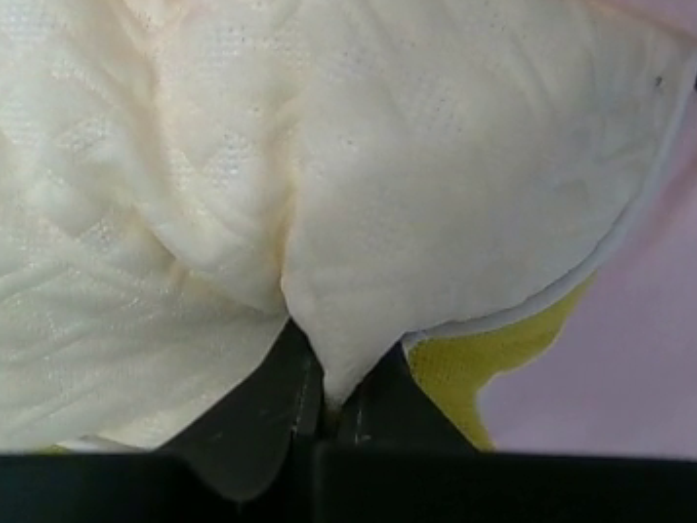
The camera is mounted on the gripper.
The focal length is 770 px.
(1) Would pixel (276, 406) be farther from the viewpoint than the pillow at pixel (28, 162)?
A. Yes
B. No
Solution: B. No
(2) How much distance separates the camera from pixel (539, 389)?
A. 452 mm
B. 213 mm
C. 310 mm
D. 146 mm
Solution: B. 213 mm
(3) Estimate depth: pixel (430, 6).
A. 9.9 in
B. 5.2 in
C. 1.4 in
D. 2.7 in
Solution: B. 5.2 in
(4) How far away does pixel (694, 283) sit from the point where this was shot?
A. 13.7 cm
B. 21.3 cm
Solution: B. 21.3 cm
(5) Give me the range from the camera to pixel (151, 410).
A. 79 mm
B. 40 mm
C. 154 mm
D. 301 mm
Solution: C. 154 mm
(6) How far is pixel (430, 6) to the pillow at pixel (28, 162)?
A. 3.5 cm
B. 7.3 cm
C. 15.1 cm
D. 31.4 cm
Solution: B. 7.3 cm
